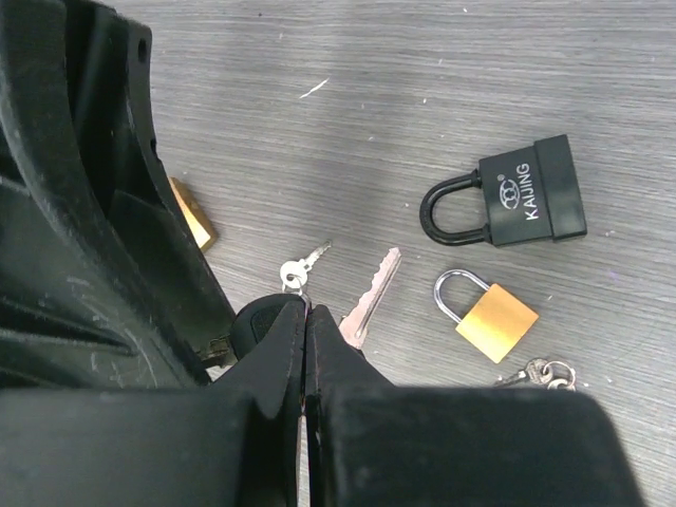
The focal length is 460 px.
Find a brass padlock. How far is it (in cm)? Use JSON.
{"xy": [498, 321], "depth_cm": 26.2}
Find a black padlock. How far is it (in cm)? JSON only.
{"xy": [525, 179], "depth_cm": 24.9}
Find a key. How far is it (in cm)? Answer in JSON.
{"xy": [295, 268], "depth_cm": 32.7}
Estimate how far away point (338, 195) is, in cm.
32.2
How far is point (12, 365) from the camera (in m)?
0.122
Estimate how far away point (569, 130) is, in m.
0.266
